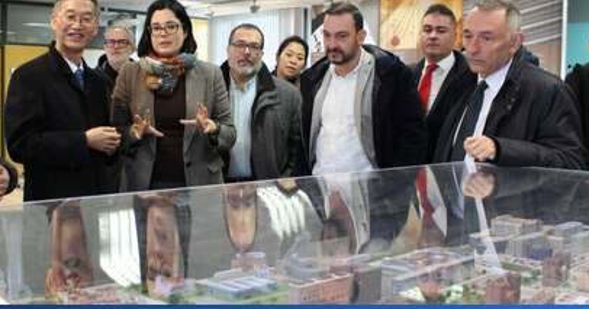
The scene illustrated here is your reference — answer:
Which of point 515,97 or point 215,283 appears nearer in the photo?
point 215,283

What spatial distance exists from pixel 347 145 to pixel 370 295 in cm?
192

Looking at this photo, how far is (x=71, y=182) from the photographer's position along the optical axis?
2.38m

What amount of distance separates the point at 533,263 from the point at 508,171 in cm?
90

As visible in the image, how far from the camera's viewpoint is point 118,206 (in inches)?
54.5

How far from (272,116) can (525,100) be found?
1168mm

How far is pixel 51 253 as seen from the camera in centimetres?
104

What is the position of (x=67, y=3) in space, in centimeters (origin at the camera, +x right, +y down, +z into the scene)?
(-81, -54, 242)

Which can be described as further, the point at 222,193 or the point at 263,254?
the point at 222,193

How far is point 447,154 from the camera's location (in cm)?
244

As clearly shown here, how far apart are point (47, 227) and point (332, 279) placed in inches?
21.2

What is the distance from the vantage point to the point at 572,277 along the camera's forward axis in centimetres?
103

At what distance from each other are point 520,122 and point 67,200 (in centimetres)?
140

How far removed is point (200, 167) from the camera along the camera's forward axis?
2.58 m

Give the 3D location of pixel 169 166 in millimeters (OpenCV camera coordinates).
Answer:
(-465, 43, 2545)

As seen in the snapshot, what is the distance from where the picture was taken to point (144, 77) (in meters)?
2.58

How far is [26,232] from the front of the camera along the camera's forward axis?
1.14m

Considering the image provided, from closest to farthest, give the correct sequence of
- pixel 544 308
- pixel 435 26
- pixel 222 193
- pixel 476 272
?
pixel 544 308, pixel 476 272, pixel 222 193, pixel 435 26

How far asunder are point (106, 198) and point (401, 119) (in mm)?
1608

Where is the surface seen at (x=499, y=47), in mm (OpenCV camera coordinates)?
(660, -347, 2277)

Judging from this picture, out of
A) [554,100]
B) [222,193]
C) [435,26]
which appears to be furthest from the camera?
[435,26]

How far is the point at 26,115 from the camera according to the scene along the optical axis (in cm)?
230
